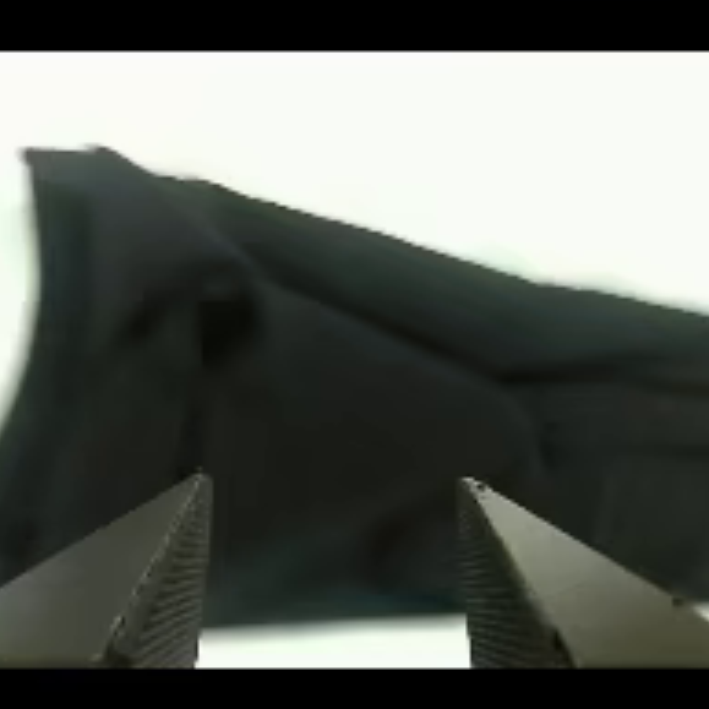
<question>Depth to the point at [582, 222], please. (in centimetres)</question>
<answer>45.6 centimetres</answer>
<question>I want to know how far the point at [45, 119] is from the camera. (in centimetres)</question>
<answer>32.0 centimetres</answer>
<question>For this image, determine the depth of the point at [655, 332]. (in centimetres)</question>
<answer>46.2 centimetres</answer>
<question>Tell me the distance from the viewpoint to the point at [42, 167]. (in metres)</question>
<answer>0.313 metres</answer>
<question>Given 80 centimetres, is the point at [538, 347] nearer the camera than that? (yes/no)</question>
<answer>Yes</answer>
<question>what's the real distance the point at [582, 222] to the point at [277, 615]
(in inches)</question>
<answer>9.8 inches</answer>
